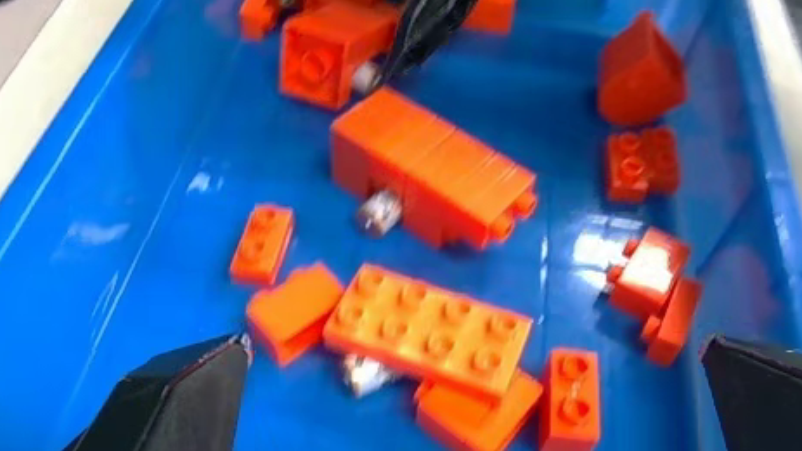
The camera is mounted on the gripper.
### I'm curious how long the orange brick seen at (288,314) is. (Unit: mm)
It measures roughly 32 mm.

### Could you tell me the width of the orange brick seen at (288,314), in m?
The orange brick seen at (288,314): about 0.022 m.

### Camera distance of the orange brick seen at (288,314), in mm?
The camera is 216 mm from the orange brick seen at (288,314).

